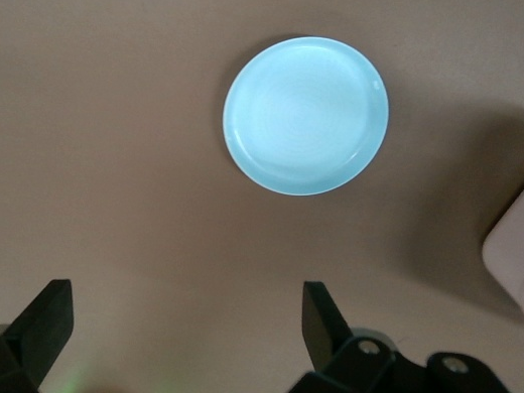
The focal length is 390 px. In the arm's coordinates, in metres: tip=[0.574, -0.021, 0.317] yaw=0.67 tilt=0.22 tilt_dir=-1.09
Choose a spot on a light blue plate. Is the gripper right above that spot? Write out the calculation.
Light blue plate: pixel (305, 121)
Going straight down, the gripper lands at: (213, 126)
Error right in the picture ≈ 0.109 m
Error up in the picture ≈ 0.007 m
Picture right, in the arm's axes = (cos(yaw), sin(yaw)) = (cos(0.67), sin(0.67)) = (0.784, 0.621)
Picture up, in the arm's axes = (-sin(yaw), cos(yaw)) = (-0.621, 0.784)
Move = error right * picture right + error up * picture up = 0.109 * (0.784, 0.621) + 0.007 * (-0.621, 0.784) = (0.081, 0.073) m
Target = tip + move = (0.574, -0.021) + (0.081, 0.073) = (0.655, 0.052) m
Distance to move = sqrt(0.081^2 + 0.073^2) = 0.109 m
Lined up (within 0.02 m)? 0.109 >= 0.02, so no
